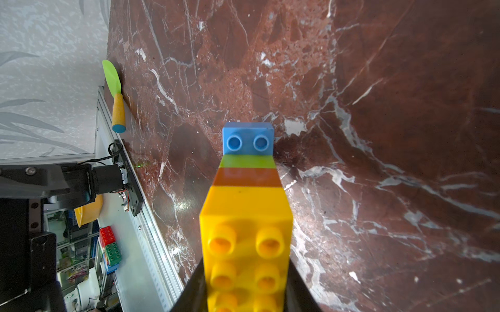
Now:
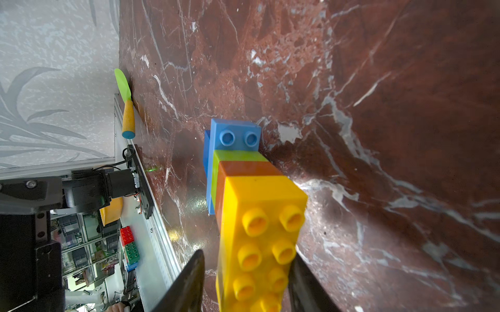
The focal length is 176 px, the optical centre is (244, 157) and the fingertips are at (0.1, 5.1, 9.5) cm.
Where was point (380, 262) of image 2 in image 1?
[371, 232]
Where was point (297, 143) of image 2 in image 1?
[302, 135]
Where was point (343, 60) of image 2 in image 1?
[344, 67]
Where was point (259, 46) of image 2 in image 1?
[269, 49]
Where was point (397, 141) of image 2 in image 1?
[386, 133]
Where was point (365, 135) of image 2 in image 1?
[361, 128]
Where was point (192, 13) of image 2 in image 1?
[200, 13]
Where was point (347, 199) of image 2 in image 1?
[345, 182]
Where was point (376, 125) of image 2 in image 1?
[370, 120]
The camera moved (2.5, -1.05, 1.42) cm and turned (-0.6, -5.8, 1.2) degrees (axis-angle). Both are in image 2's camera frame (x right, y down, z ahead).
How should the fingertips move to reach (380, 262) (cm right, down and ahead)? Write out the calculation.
Match in image 1: (371, 232)
Lens distortion: small
With the camera's turn undone = (371, 232) rotated by (0.6, 5.8, -1.2) degrees = (401, 233)
Shift in y = 233 − 262 = -29 px
Pixels from centre = 233 − 157 = 76 px
Depth = (focal length × move down − pixels from centre × move ahead) / shift = (176 × (-1.05) − 76 × 1.42) / (-29) = (-184.8 − 107.92) / (-29) = -292.72 / (-29) = 10.1 cm
Right of the camera ≈ 7.8 cm
Down from the camera ≈ 5.7 cm
Offset = (right, down, depth) − fingertips = (7.8, 5.7, 10.1) − (0.1, 5.1, 9.5) = (7.7, 0.6, 0.6) cm
Would the fingertips close on that exact spot? no
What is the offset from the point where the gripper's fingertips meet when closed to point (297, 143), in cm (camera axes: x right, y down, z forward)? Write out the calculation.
Match in image 1: (302, 135)
Lens distortion: small
With the camera's turn undone = (302, 135) rotated by (0.6, 5.8, -1.2) degrees = (322, 131)
Shift in x = 322 − 297 = 25 px
Pixels from centre = 322 − 244 = 78 px
Depth = (focal length × move right − pixels from centre × move ahead) / shift = (176 × 2.5 − 78 × 1.42) / 25 = (440 − 110.76) / 25 = 329.24 / 25 = 13.2 cm
Right of the camera = (x − centre x) × depth / focal length = (297 − 244) × 13.2 / 176 = 4.0 cm
Down from the camera = (y − centre y) × depth / focal length = (143 − 157) × 13.2 / 176 = -1.0 cm
Offset = (right, down, depth) − fingertips = (4.0, -1.0, 13.2) − (0.1, 5.1, 9.5) = (3.9, -6.1, 3.7) cm
Would the fingertips close on that exact spot? no
